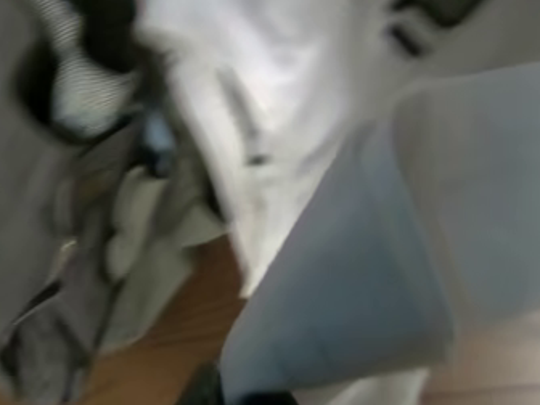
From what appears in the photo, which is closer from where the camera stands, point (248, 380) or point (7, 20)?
point (248, 380)

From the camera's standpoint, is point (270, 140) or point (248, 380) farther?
point (270, 140)

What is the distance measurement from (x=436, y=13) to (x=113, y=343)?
0.284 meters

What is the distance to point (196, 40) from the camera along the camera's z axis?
0.305 m

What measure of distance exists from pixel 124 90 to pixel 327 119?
0.105 meters

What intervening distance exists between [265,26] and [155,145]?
91mm

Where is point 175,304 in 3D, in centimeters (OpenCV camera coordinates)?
(-6.4, 6.9, 35.2)

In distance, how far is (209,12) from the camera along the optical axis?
300 mm

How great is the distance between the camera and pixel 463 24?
241 millimetres

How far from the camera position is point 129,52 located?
11.20 inches

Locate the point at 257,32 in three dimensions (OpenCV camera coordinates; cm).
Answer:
(-0.7, -9.4, 29.0)

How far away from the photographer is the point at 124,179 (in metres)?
0.294

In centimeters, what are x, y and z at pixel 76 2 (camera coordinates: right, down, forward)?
(-10.9, -11.3, 28.6)

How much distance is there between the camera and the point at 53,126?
0.242m

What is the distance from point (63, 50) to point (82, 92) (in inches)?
1.46

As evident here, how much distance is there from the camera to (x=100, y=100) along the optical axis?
0.804 ft

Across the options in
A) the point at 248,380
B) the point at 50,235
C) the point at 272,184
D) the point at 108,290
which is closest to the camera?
the point at 248,380

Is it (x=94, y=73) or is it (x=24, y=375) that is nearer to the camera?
(x=94, y=73)

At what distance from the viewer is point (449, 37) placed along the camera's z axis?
244 millimetres

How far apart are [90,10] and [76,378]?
234 millimetres

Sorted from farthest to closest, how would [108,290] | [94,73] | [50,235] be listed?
[108,290] > [50,235] > [94,73]

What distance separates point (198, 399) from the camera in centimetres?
7.5

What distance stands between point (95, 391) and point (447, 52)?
0.350 metres
